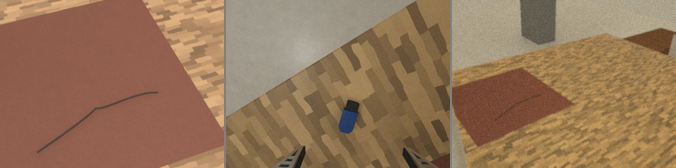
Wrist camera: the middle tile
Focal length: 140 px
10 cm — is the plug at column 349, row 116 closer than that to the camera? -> no
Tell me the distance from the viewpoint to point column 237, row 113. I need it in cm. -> Depth: 19.1 cm.
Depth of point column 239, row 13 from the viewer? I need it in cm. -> I'd estimate 82.0 cm.
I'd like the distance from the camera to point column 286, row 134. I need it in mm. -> That's 193 mm.
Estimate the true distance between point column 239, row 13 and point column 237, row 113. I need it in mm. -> About 901 mm, straight-line.
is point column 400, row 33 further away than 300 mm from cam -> no
